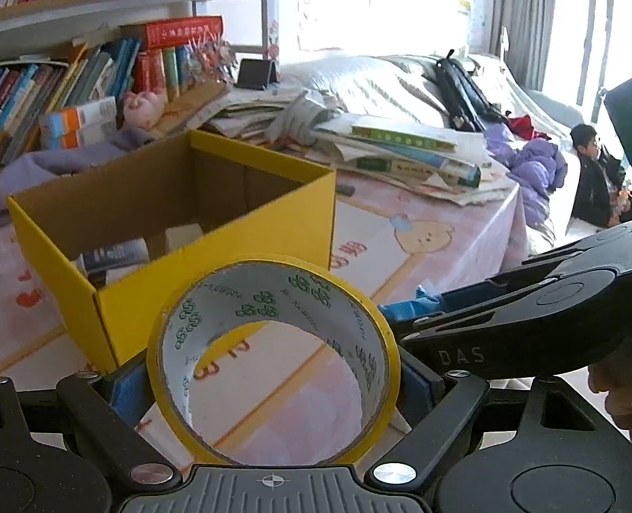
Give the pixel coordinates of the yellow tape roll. (376, 342)
